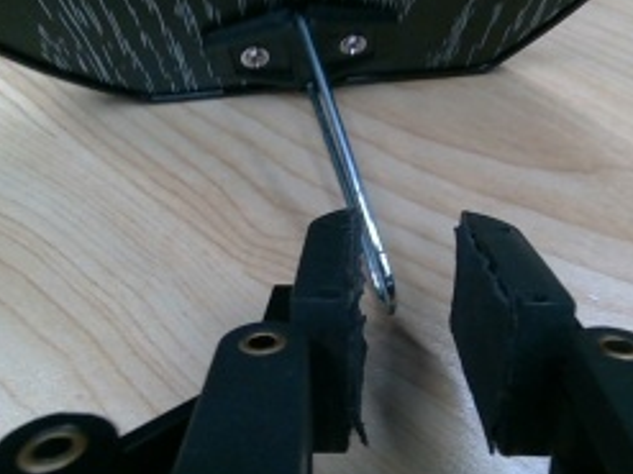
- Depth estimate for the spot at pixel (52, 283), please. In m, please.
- 0.129 m
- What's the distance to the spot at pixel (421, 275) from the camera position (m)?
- 0.126 m
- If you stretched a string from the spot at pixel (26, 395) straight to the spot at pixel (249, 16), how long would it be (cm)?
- 9.4 cm
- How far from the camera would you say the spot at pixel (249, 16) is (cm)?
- 12.9 cm
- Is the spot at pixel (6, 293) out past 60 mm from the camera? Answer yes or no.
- yes
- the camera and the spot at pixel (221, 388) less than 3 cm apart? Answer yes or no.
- no
